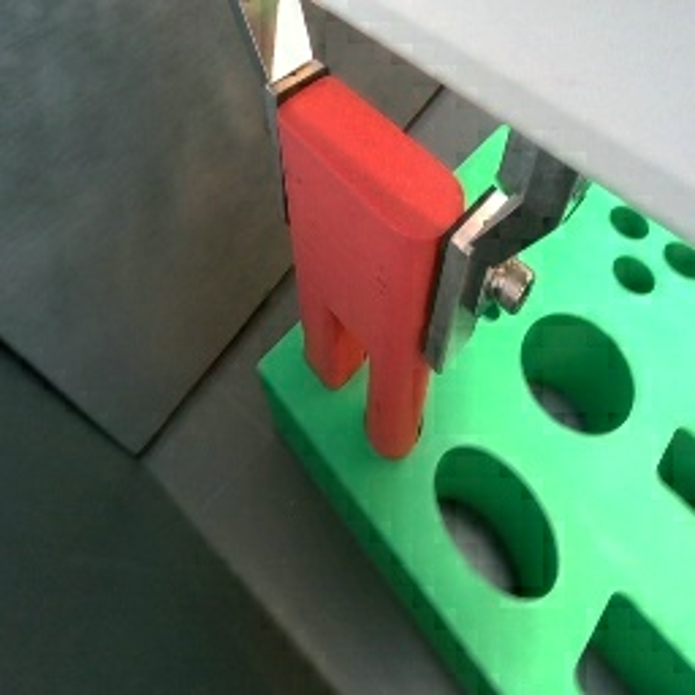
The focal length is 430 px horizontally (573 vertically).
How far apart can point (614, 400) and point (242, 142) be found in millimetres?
246

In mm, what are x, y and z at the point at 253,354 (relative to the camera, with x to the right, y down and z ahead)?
(-55, 2, 277)

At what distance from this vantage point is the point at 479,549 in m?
0.216

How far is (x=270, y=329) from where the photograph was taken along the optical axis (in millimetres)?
285

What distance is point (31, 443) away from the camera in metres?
0.165

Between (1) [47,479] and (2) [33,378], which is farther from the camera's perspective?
(2) [33,378]

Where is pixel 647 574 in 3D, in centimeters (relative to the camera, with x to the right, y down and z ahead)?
(12.0, 6.5, 16.4)

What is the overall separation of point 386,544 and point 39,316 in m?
0.193

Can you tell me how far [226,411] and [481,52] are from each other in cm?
22.2

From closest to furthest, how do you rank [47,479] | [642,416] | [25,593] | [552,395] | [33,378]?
[25,593]
[47,479]
[642,416]
[33,378]
[552,395]

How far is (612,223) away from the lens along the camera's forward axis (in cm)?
25.8

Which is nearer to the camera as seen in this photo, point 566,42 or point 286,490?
point 566,42

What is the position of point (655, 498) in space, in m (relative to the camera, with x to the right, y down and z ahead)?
(0.132, 0.046, 0.176)

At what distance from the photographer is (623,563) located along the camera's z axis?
0.166 meters

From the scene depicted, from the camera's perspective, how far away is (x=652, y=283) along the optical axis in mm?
227

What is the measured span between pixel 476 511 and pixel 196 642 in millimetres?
144

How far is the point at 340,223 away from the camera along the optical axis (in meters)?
0.126

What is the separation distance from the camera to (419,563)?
0.555 feet

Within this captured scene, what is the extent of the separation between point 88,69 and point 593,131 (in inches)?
10.13

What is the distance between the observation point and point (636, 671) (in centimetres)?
17.8

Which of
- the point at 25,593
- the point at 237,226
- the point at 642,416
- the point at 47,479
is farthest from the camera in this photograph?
the point at 237,226

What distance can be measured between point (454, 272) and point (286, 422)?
0.131 metres

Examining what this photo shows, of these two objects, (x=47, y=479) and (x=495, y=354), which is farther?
(x=495, y=354)
